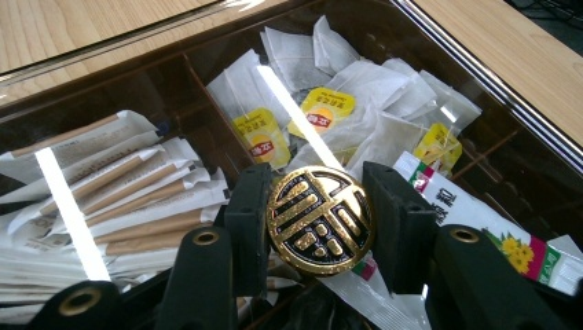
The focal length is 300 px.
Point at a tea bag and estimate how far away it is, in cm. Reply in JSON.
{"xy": [334, 52], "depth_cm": 18.0}
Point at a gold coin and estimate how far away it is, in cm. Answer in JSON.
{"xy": [321, 226], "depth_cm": 8.8}
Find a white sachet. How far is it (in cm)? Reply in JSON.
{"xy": [76, 145], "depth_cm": 13.4}
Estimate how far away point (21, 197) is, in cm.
12.5
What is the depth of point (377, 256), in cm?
8.8
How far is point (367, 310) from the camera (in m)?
0.104
